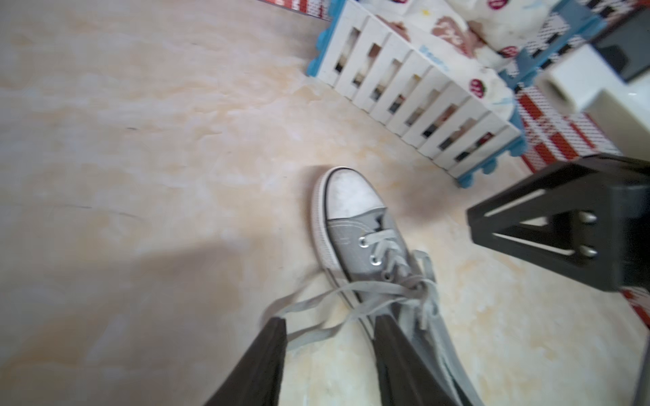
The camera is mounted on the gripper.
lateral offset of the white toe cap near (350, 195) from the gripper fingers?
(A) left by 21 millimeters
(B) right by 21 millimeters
(B) right by 21 millimeters
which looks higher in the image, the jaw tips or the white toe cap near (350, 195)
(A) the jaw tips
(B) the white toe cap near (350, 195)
(B) the white toe cap near (350, 195)
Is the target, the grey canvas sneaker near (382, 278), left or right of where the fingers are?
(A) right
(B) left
(A) right
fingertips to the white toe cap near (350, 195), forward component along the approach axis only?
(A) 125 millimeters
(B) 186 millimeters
(A) 125 millimeters
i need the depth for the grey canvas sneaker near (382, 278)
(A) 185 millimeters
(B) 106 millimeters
(A) 185 millimeters
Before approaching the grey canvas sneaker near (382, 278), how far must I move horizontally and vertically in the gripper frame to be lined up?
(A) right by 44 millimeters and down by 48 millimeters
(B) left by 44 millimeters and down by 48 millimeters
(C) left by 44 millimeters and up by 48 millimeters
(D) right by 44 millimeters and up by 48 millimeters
(A) right by 44 millimeters and down by 48 millimeters
